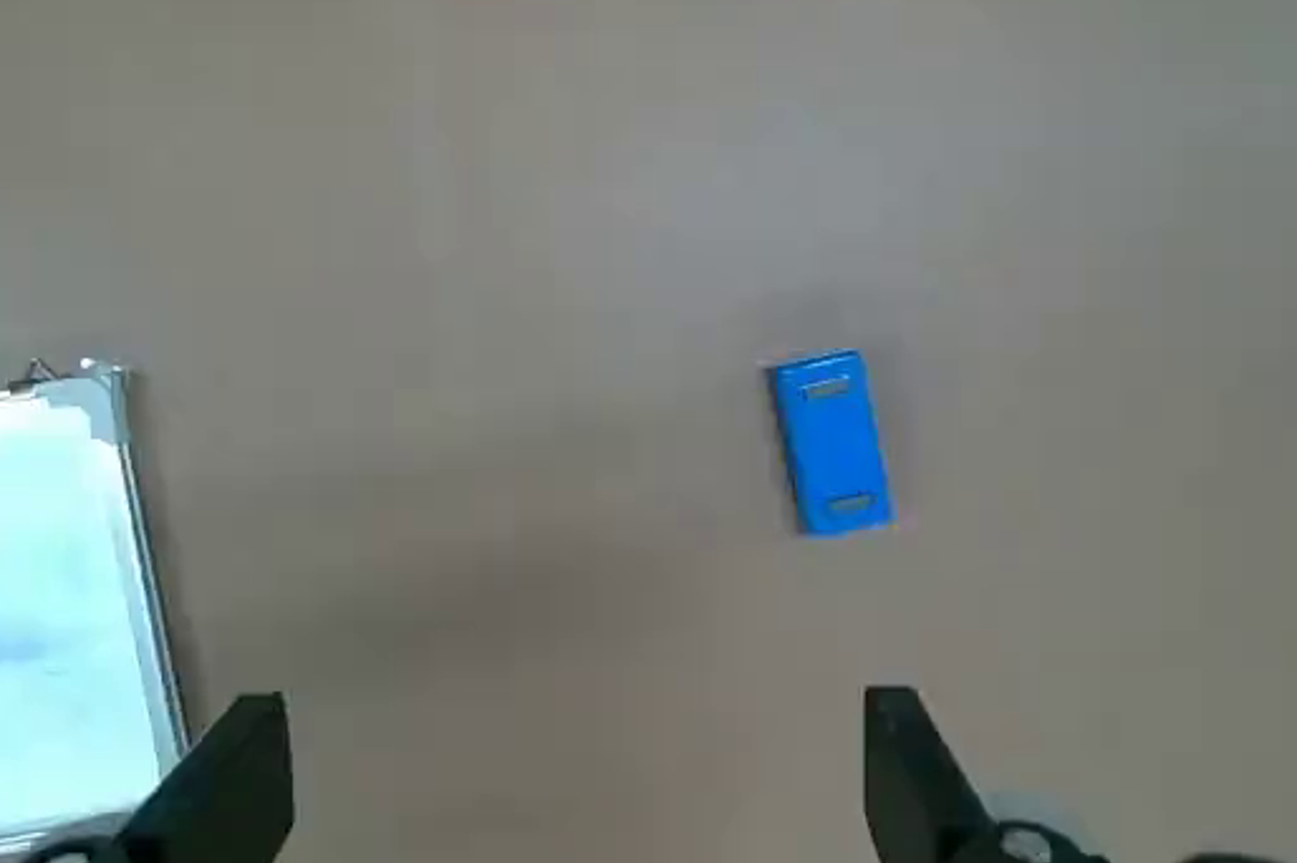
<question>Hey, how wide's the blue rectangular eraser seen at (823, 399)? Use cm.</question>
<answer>5.7 cm.</answer>
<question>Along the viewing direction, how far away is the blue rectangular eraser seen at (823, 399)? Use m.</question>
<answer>0.595 m.</answer>
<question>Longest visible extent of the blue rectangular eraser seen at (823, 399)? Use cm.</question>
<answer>10.8 cm.</answer>
